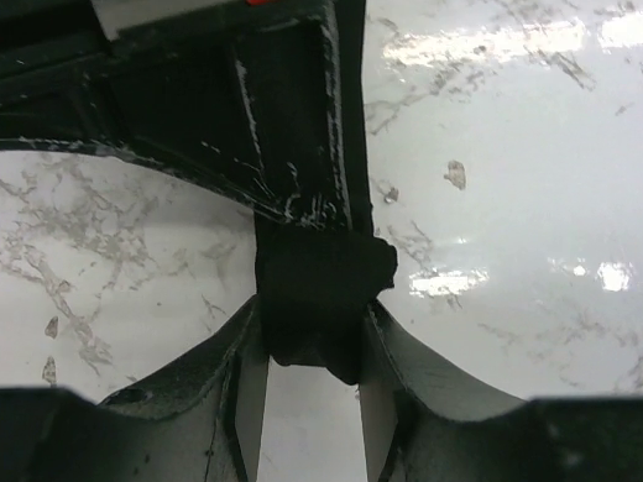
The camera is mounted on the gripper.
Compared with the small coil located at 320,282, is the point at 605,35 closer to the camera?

no

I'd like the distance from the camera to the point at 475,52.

6.9in

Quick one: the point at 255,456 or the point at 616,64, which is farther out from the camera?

the point at 616,64

